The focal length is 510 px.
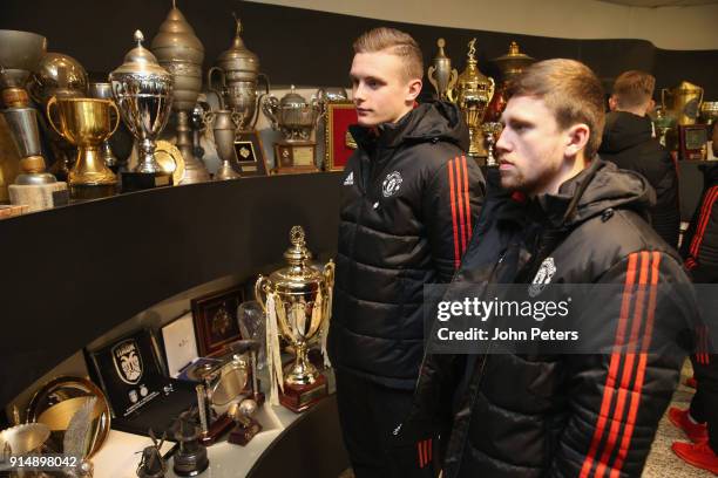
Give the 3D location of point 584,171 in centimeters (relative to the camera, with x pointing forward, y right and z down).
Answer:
(89, 40, -12)

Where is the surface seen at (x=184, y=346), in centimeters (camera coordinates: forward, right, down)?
(200, -68, 42)

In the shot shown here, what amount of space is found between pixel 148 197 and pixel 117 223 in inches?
5.8

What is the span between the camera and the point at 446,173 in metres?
1.34

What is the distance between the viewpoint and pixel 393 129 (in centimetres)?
141

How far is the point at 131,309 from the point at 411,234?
746 mm

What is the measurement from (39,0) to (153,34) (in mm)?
375

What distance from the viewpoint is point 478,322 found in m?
1.05

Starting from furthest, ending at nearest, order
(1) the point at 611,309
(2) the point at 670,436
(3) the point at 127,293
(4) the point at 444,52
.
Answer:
(4) the point at 444,52
(2) the point at 670,436
(3) the point at 127,293
(1) the point at 611,309

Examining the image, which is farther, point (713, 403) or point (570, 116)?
point (713, 403)

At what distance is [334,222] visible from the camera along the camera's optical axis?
2.20 m

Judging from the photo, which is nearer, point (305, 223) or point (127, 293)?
point (127, 293)

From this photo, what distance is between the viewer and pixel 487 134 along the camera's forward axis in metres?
3.00

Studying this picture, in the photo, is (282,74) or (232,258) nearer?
(232,258)

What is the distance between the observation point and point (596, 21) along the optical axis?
4293mm

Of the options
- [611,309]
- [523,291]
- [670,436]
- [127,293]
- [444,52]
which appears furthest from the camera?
[444,52]

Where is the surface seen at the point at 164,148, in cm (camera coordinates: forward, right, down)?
(166, -63, -30)

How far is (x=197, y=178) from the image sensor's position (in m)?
1.73

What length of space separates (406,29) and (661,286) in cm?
243

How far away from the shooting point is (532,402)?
2.90 ft

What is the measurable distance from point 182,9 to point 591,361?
1831mm

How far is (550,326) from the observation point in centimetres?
88

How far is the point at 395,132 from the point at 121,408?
1211mm
